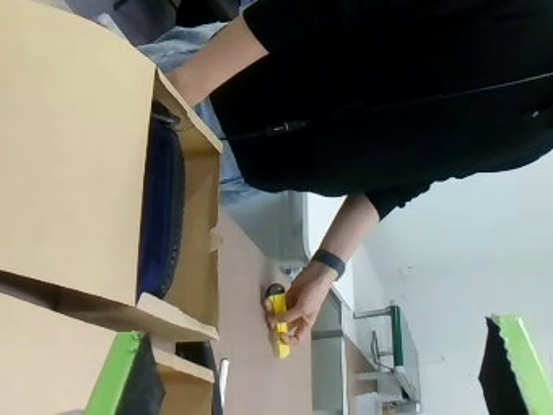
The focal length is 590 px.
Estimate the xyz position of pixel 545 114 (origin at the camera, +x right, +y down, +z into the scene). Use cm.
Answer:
(40.8, -13.9, 82.3)

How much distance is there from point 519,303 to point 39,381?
3.589 metres

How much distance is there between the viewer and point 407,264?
3.959 metres

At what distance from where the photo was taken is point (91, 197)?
1.508ft

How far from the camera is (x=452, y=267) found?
3.806 meters

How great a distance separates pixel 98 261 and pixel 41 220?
0.185ft

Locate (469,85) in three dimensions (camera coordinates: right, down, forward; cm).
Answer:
(27.2, -17.2, 79.2)

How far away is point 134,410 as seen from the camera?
0.383 ft

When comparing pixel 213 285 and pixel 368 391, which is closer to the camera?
pixel 213 285

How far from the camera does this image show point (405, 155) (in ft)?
2.935

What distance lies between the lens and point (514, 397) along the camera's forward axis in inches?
4.35

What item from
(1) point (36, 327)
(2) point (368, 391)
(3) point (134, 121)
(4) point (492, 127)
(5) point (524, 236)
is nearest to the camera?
(1) point (36, 327)

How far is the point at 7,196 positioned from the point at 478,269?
3.681 m

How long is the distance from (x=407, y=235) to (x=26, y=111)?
347.3 centimetres

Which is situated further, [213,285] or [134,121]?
[213,285]

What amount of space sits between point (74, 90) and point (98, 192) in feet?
0.293

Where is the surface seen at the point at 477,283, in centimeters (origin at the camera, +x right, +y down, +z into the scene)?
(130.3, 50.8, 367.3)

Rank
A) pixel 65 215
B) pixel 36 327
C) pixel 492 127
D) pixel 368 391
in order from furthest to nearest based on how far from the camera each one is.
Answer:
pixel 368 391, pixel 492 127, pixel 65 215, pixel 36 327

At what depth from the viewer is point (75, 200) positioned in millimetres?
448

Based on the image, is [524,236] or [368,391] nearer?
[368,391]

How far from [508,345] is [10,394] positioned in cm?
31.6

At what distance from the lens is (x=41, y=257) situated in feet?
1.359

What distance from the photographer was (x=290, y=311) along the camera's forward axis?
1.071 m
